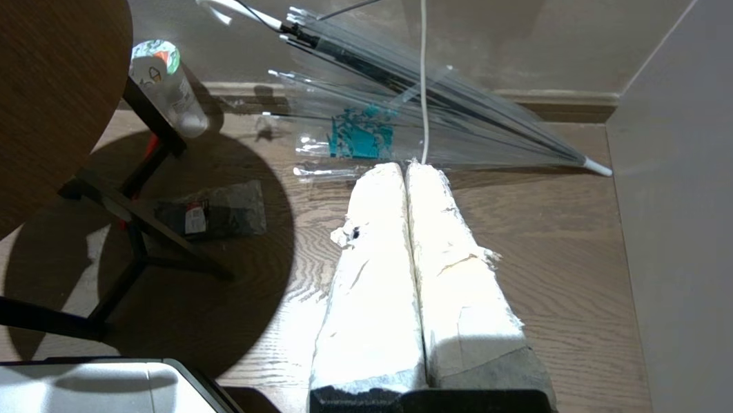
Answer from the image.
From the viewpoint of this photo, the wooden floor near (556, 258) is 78.0 centimeters away.
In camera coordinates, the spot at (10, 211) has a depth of 31.5 centimeters.
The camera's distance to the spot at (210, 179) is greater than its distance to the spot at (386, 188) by 74.1 centimeters.
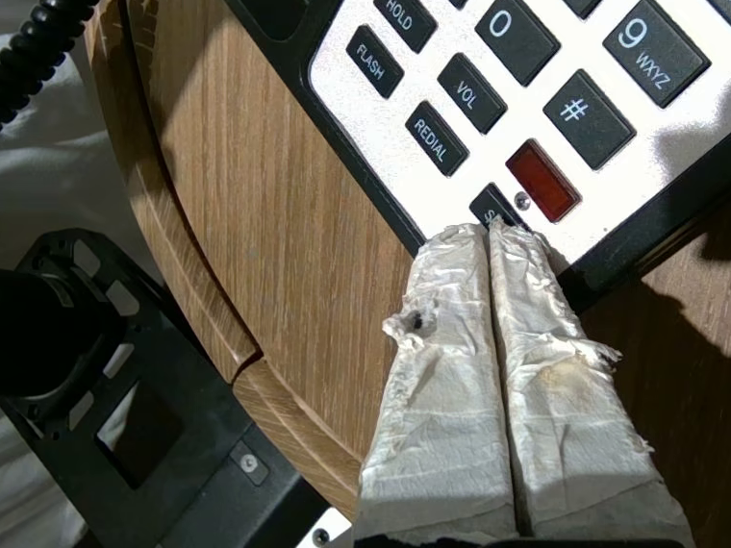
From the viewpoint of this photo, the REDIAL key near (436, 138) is 12.8 centimeters away.
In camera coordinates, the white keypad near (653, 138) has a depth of 9.8 centimeters.
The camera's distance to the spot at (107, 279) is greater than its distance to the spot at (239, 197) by 26.8 centimeters.
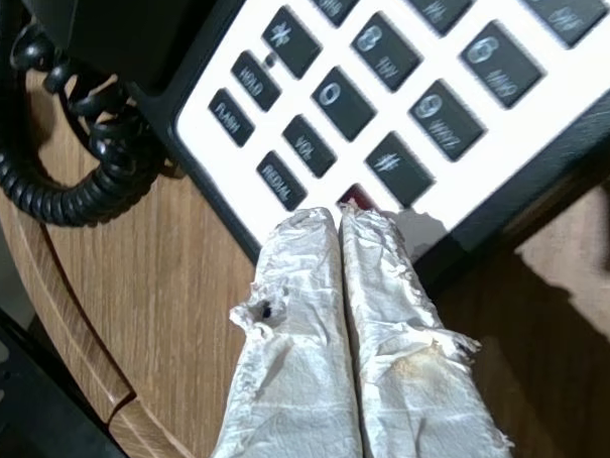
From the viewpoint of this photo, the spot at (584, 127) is 12.2 centimeters away.
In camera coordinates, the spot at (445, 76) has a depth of 13.6 centimeters.
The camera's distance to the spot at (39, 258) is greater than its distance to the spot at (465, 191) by 12.6 centimeters.
